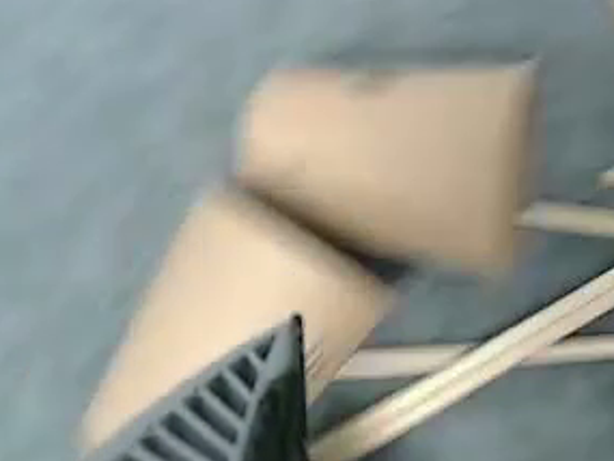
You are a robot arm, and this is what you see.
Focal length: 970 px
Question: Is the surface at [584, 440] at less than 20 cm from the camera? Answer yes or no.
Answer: no

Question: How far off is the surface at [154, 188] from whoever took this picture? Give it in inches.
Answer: ~14.1 in

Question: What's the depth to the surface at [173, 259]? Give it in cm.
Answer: ~30.4 cm

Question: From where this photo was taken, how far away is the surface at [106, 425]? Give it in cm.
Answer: ~29.7 cm

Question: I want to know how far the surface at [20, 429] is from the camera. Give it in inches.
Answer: ~13.6 in

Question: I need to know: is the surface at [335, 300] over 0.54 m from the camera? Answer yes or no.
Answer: no

